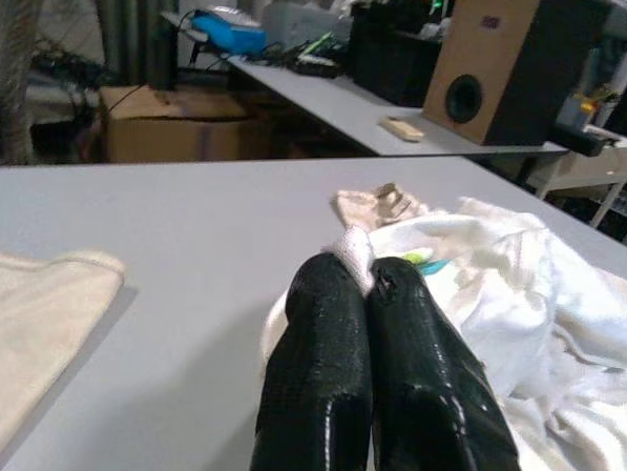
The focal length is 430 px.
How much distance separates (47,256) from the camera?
37.6cm

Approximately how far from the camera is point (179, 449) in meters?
0.25

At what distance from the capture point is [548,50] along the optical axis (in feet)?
3.01

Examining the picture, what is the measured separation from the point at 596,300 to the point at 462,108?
32.43 inches

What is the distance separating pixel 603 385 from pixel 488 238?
123 mm

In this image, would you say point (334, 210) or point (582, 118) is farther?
point (582, 118)

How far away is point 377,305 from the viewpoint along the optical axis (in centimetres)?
7.6

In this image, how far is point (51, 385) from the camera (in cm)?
27.2

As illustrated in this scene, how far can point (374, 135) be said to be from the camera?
896mm

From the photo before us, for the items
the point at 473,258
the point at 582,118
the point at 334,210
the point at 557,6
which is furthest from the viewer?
the point at 582,118

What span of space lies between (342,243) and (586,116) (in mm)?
1351

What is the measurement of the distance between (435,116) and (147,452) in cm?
102.3

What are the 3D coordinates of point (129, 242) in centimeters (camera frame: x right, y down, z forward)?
(-17.7, 0.7, 41.6)

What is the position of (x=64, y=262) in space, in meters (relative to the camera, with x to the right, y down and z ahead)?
(-0.200, 0.022, 0.348)

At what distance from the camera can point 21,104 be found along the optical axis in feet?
3.40

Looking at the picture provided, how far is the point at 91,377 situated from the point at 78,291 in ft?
0.24

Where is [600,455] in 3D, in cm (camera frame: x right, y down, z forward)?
(16.6, 12.8, 24.3)

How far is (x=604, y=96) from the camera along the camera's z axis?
1.17 m

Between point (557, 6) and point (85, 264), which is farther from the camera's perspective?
point (557, 6)

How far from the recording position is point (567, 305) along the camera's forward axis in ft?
0.92

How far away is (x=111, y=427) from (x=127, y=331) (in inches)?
3.15

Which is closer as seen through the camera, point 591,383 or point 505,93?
point 591,383

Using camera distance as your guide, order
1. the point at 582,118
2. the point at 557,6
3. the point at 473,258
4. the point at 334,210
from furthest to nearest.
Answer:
the point at 582,118 > the point at 557,6 > the point at 334,210 > the point at 473,258
